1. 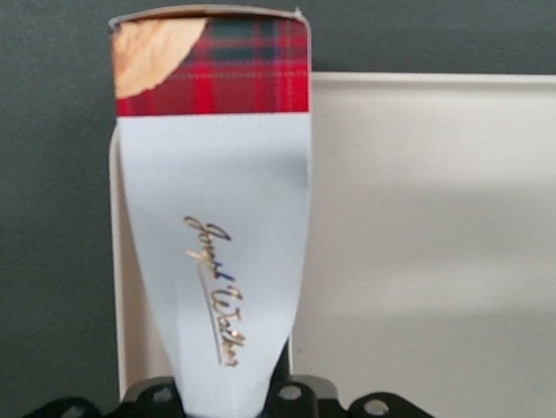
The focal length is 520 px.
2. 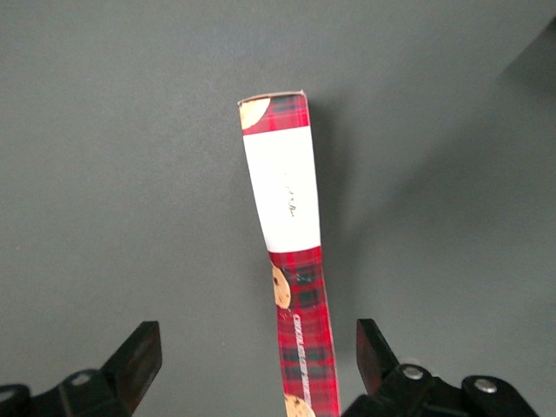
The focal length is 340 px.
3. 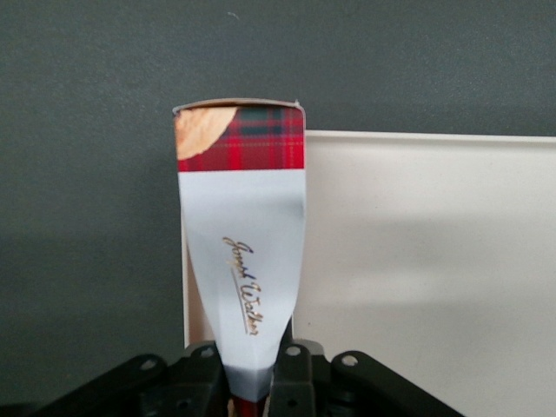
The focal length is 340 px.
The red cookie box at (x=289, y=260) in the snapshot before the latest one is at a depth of 0.223m.
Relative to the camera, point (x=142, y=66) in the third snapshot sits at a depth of 0.184m.
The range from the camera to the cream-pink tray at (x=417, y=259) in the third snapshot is 0.203m.
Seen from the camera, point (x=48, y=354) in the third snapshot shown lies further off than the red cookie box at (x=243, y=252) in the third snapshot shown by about 0.086m.
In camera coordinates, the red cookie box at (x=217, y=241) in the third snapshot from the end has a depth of 0.119m.
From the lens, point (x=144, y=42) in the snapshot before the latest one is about 0.269m away.
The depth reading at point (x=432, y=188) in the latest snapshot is 0.198m.
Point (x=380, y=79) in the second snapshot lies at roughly 0.261m from the camera.
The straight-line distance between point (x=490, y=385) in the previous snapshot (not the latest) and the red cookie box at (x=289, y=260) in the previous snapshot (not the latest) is 0.141m.
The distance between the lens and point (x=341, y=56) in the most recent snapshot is 0.187m.
